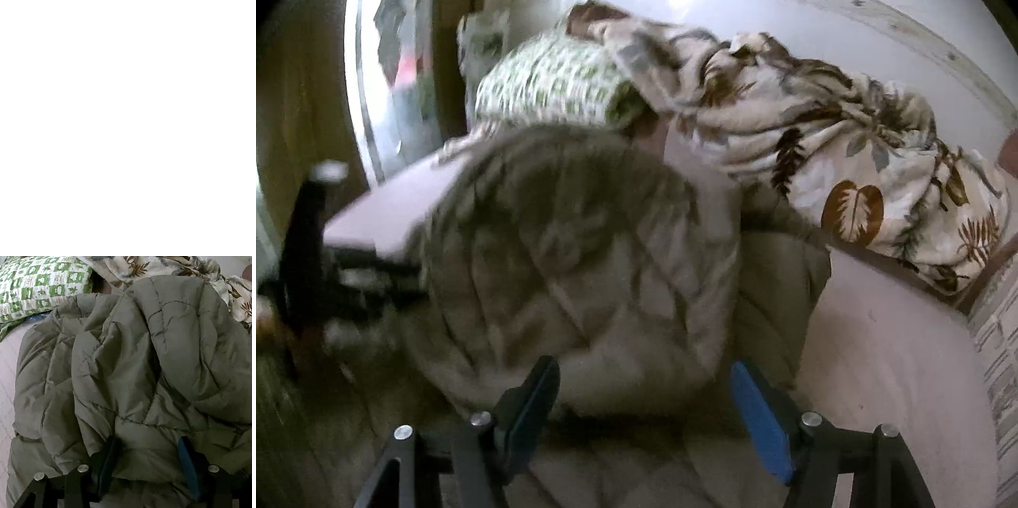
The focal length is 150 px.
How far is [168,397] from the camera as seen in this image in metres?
0.111

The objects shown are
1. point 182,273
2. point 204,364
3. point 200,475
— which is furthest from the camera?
point 182,273

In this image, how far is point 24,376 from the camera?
0.154m

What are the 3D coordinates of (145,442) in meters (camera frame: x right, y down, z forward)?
(0.013, 0.044, 0.102)

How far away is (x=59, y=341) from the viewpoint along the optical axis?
189 mm

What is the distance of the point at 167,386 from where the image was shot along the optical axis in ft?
0.379

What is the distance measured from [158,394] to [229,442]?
7.5 cm

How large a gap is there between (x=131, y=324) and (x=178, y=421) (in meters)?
0.086

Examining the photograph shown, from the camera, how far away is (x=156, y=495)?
0.098 m

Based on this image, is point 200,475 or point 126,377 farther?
point 126,377

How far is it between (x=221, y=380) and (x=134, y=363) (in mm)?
68

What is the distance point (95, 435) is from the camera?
10.8 centimetres

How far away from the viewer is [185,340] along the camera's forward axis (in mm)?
96

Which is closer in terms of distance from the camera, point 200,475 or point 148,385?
point 200,475

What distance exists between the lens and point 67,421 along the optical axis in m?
0.119

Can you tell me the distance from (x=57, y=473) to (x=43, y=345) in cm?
15.7

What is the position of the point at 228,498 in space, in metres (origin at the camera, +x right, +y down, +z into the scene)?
(0.043, 0.049, 0.039)

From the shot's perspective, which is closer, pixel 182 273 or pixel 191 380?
pixel 191 380

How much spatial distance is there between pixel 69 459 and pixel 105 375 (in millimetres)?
72

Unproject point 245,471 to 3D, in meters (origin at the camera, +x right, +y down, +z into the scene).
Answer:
(0.108, 0.080, 0.088)

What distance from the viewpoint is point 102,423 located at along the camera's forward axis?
0.111 metres

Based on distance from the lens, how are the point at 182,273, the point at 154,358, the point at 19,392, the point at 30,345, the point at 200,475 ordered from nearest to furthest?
1. the point at 200,475
2. the point at 154,358
3. the point at 19,392
4. the point at 30,345
5. the point at 182,273

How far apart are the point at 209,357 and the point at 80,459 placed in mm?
125
